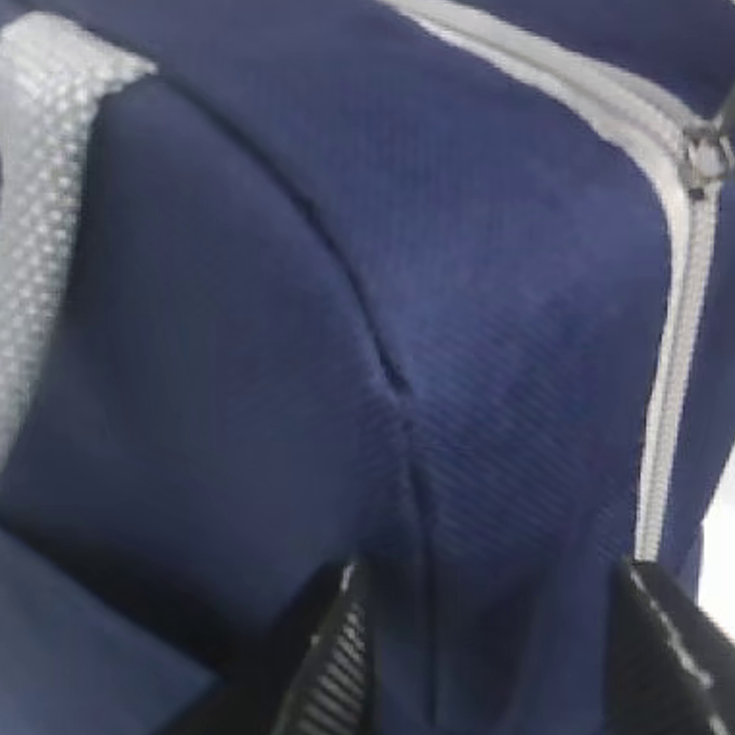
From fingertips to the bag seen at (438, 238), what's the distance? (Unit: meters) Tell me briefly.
The distance from the fingertips to the bag seen at (438, 238) is 0.054 metres.
